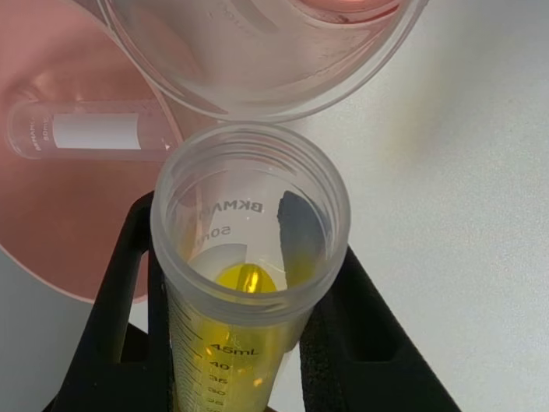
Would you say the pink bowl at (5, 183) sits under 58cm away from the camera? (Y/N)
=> Y.
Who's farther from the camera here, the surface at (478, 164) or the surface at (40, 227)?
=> The surface at (40, 227).
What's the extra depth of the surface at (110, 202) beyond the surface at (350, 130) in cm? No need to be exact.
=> Approx. 4cm.
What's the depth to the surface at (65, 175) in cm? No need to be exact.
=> Approx. 27cm.
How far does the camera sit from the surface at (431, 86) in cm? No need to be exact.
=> Approx. 21cm.
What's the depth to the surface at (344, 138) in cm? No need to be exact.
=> Approx. 24cm.
